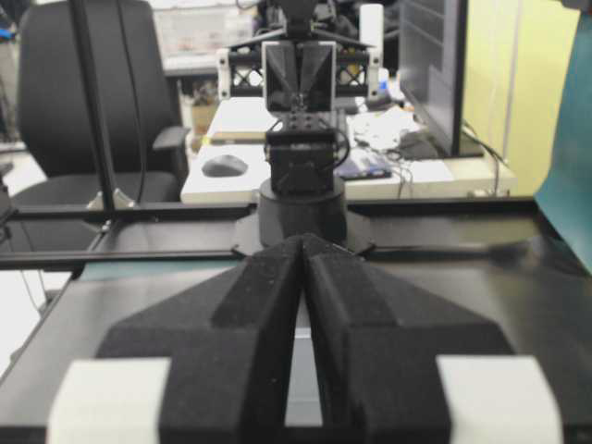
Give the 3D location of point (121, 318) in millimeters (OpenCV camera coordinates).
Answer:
(-196, 101, 688)

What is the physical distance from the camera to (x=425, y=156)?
4.016ft

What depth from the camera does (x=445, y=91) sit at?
3.443 feet

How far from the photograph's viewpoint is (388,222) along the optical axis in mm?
886

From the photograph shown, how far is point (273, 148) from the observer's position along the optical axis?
726 millimetres

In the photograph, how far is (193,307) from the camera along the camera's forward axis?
95 mm

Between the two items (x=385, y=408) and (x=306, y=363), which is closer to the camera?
(x=385, y=408)

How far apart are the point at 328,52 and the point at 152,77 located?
3.618 ft

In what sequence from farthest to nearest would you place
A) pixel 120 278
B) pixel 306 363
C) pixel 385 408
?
pixel 120 278 → pixel 306 363 → pixel 385 408

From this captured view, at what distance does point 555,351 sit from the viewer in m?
0.63

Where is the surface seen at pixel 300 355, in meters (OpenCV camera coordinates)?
(0.007, 0.117, 0.562)

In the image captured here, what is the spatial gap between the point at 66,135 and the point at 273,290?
1687mm

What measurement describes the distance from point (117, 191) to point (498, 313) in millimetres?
581

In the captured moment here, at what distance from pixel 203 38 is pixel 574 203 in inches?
69.81

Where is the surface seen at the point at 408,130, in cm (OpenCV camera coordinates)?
(26.4, -22.7, 137.3)

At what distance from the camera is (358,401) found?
7.9 centimetres

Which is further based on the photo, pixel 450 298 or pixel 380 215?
pixel 380 215

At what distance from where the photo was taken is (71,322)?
0.68 meters

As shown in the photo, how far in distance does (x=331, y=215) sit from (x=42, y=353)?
14.62 inches

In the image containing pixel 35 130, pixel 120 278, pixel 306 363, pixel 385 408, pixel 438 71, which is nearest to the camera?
pixel 385 408

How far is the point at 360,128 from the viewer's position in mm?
1399

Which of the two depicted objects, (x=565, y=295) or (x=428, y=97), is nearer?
(x=565, y=295)

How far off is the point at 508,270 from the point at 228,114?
90.1 cm
